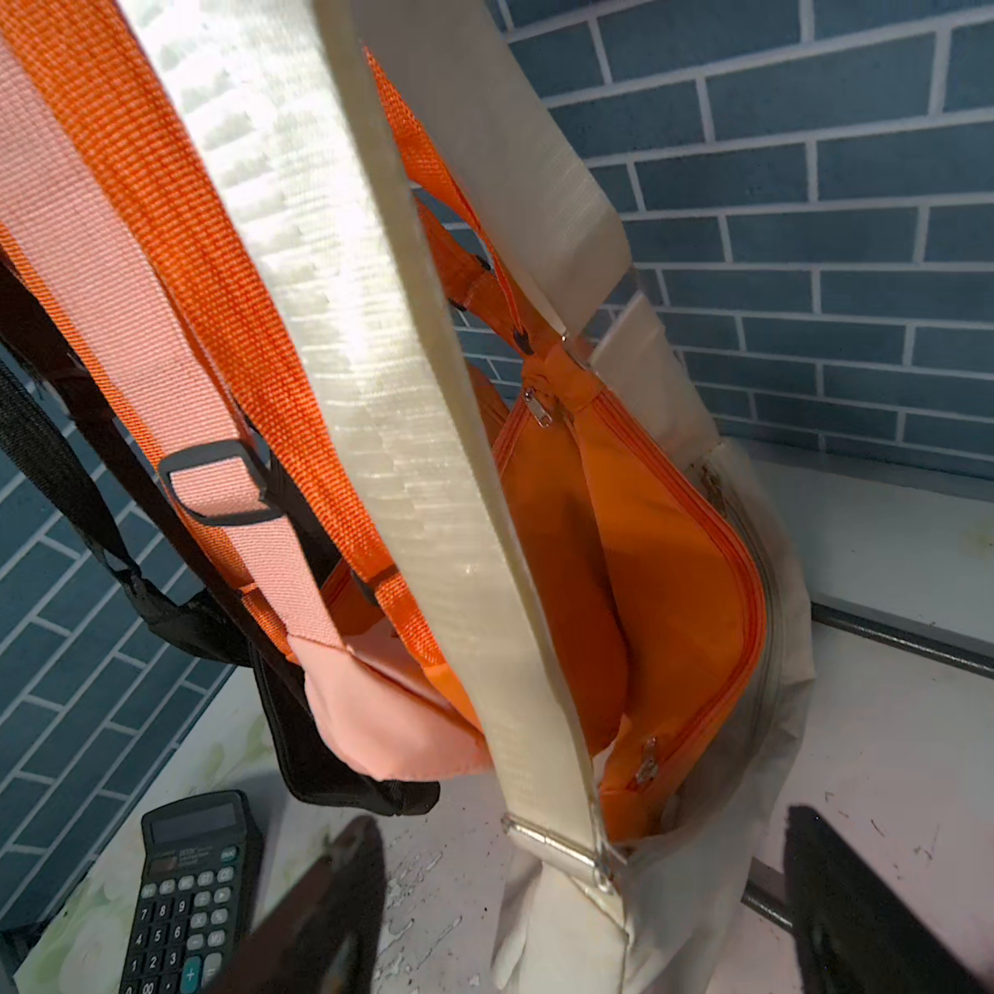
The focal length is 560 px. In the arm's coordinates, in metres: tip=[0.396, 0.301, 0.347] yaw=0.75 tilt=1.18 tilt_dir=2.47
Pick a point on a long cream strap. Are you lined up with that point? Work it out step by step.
Long cream strap: pixel (357, 361)
Spot straight below the gripper: (762, 957)
Gap right in the image ≈ -0.016 m
Gap up in the image ≈ 0.055 m
Image right, in the arm's axes = (cos(yaw), sin(yaw)) = (cos(0.75), sin(0.75)) = (0.732, 0.682)
Image up, in the arm's axes = (-sin(yaw), cos(yaw)) = (-0.682, 0.732)
Move = gap right × image right + gap up × image up = -0.016 × (0.732, 0.682) + 0.055 × (-0.682, 0.732) = (-0.049, 0.029) m
New position = tip + move = (0.396, 0.301) + (-0.049, 0.029) = (0.347, 0.330) m
Length of the move = √((-0.049)² + 0.029²) = 0.057 m
Lined up (within 0.02 m)? 0.057 ≥ 0.02, so no
